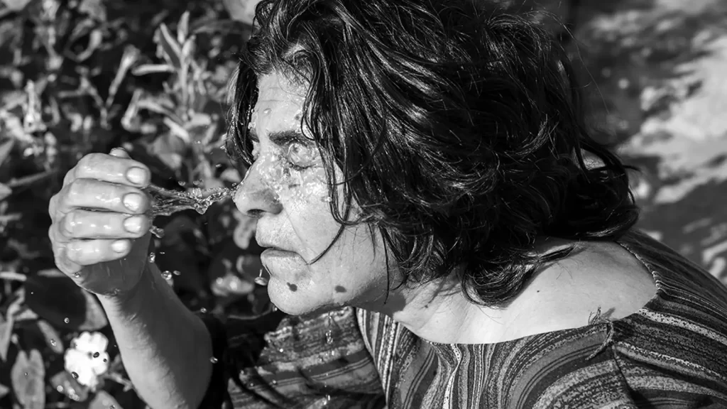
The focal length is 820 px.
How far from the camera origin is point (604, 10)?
5484 millimetres

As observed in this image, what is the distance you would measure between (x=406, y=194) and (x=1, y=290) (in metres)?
1.55

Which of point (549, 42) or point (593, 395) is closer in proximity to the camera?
point (593, 395)

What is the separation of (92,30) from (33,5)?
252 millimetres

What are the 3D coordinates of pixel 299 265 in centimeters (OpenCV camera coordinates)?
(-14, 13, 174)

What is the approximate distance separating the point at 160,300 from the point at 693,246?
106 inches

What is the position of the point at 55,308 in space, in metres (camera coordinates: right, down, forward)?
(-0.90, 0.30, 2.39)

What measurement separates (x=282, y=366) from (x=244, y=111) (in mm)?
741

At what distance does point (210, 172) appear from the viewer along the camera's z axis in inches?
98.7

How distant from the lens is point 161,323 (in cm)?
209

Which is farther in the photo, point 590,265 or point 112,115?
point 112,115

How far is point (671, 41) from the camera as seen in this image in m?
5.05

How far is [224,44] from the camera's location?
2922mm

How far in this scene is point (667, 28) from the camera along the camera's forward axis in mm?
5195

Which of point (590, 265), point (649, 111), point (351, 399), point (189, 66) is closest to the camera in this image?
point (590, 265)

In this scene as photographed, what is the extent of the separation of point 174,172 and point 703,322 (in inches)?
63.1

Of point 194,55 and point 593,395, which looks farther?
point 194,55

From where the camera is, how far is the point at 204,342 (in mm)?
2262

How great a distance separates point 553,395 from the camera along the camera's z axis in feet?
5.07

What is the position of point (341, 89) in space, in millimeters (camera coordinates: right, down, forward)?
(-43, -229, 1623)

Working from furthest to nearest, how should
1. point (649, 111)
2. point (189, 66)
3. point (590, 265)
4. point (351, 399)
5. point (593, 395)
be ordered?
point (649, 111) → point (189, 66) → point (351, 399) → point (590, 265) → point (593, 395)

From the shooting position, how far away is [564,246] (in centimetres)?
186

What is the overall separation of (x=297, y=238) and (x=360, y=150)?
0.78ft
